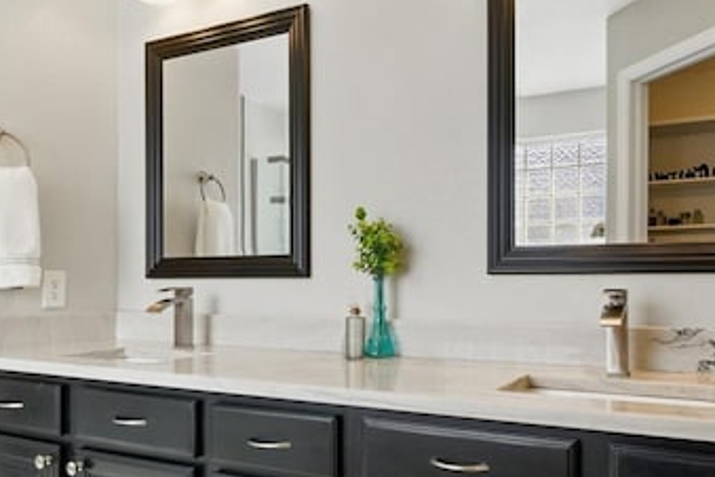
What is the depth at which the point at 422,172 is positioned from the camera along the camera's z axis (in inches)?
75.0

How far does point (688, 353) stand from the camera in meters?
1.51

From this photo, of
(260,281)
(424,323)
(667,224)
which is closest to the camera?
(667,224)

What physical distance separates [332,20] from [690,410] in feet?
5.20

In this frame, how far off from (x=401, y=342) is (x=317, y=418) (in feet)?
1.98

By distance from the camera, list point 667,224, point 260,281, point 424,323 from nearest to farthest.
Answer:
point 667,224 < point 424,323 < point 260,281

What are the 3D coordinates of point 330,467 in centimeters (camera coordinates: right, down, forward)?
(-6, 47, 130)

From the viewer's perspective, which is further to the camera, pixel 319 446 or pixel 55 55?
pixel 55 55

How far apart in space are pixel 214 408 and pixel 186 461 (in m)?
0.15

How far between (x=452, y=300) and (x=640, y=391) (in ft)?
1.92

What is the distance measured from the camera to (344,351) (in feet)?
6.22

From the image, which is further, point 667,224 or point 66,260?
point 66,260

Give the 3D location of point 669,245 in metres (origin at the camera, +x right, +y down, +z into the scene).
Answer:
(0.77, 0.02, 1.55)

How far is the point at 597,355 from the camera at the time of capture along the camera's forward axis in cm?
160

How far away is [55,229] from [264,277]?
0.77 meters

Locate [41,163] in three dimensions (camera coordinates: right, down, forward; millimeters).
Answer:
(-1071, -245, 2291)

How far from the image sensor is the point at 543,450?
1.09 metres

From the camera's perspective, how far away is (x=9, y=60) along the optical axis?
7.26 feet

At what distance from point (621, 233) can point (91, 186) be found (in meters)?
1.86

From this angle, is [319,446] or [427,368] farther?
[427,368]

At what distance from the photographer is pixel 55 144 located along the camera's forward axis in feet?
7.69

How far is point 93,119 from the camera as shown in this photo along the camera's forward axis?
249 cm

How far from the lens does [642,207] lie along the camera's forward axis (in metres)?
1.60
